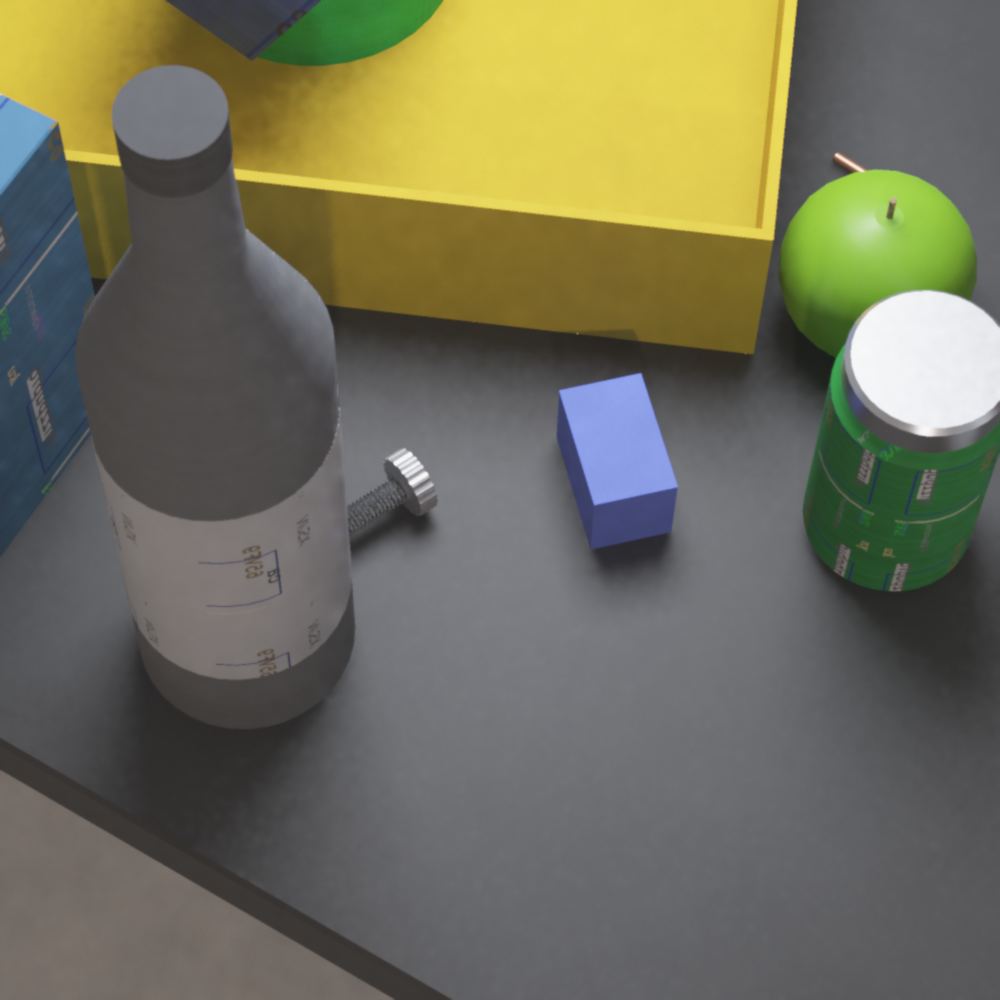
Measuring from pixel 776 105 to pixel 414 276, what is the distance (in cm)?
14.5

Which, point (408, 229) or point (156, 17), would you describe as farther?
point (156, 17)

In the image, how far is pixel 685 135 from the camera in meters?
1.09

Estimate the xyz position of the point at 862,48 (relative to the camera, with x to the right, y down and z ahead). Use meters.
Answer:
(0.144, -0.179, 1.112)

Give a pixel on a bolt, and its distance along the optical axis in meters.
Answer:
(395, 491), 0.995 meters

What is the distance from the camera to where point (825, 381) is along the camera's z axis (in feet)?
3.40

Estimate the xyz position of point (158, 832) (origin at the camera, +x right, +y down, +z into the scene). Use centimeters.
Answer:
(-11.6, 11.3, 94.8)

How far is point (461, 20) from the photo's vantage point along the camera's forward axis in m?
1.11

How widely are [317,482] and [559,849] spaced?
0.17 metres

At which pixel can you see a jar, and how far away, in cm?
[906,441], 90.4 cm

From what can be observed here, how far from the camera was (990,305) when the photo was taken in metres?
1.05

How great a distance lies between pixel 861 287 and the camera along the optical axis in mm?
989

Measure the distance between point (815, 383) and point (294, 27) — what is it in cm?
24.4

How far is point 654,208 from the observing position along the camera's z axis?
3.510ft

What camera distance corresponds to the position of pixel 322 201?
99.2cm

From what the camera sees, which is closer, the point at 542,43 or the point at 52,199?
the point at 52,199

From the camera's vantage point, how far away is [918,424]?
35.34 inches

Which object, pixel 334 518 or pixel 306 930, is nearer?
pixel 334 518

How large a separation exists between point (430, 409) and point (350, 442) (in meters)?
0.03
